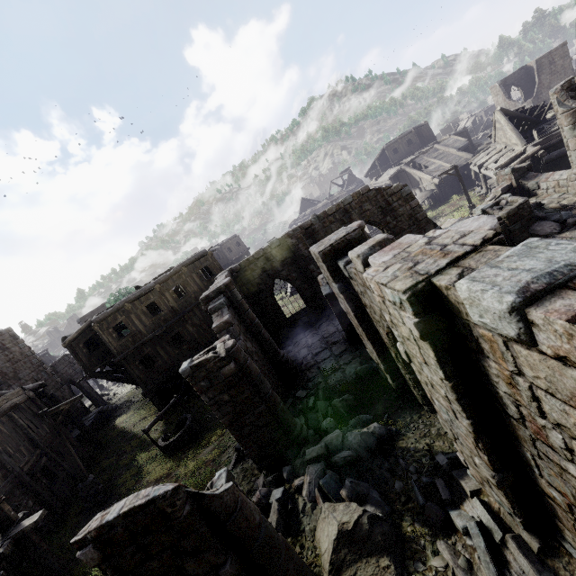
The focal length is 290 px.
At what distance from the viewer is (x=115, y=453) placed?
57.2 ft

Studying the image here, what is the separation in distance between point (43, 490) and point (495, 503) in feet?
57.4

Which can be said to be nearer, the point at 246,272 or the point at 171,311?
the point at 246,272

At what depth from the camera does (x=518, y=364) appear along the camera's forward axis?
8.43ft

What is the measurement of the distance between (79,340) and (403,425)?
2124cm

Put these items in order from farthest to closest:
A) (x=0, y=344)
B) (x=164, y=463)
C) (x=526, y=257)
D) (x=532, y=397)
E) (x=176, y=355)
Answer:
(x=0, y=344)
(x=176, y=355)
(x=164, y=463)
(x=532, y=397)
(x=526, y=257)

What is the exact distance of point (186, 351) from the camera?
68.4 feet

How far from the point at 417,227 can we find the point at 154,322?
18.8 m

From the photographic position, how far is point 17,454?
510 inches

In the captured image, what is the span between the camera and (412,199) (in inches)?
712

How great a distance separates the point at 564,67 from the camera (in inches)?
1459

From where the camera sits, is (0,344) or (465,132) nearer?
(0,344)

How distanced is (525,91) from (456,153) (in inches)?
855

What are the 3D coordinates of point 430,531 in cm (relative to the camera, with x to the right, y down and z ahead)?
(265, 452, 535)

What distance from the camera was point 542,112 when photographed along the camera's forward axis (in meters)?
26.0

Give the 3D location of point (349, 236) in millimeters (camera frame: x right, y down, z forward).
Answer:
(1651, -1386, 7711)

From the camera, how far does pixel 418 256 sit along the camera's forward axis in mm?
3820

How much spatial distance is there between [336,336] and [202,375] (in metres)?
9.40

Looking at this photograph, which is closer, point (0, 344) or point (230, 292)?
point (230, 292)

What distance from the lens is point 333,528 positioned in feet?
18.4

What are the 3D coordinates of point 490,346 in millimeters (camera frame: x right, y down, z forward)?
(1994, 570, 2830)

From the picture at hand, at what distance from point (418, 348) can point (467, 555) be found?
12.6ft

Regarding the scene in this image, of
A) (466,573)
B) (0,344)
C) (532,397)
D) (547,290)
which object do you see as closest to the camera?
(547,290)
